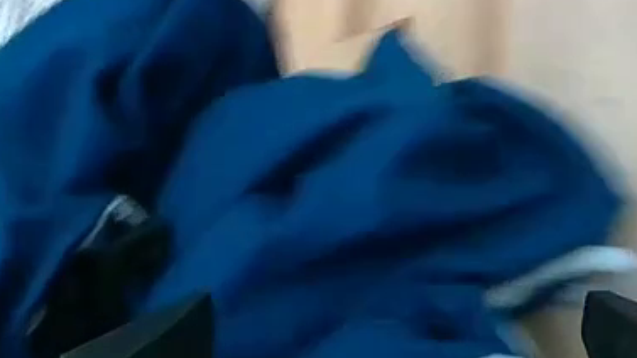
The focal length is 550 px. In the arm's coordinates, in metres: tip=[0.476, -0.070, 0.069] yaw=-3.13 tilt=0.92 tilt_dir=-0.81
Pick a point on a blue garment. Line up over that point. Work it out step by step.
Blue garment: pixel (359, 195)
Where the gripper would land: (453, 317)
Error right in the picture ≈ -0.016 m
Error up in the picture ≈ 0.029 m
Picture right, in the arm's axes = (cos(yaw), sin(yaw)) = (cos(-3.13), sin(-3.13)) = (-1.000, -0.012)
Picture up, in the arm's axes = (-sin(yaw), cos(yaw)) = (0.012, -1.000)
Move = error right · picture right + error up · picture up = -0.016 · (-1.000, -0.012) + 0.029 · (0.012, -1.000) = (0.016, -0.029) m
Goal = tip + move = (0.476, -0.070) + (0.016, -0.029) = (0.492, -0.099) m
Distance to move = √(0.016² + (-0.029)²) = 0.033 m
Already lined up (within 0.02 m)? 0.033 ≥ 0.02, so no
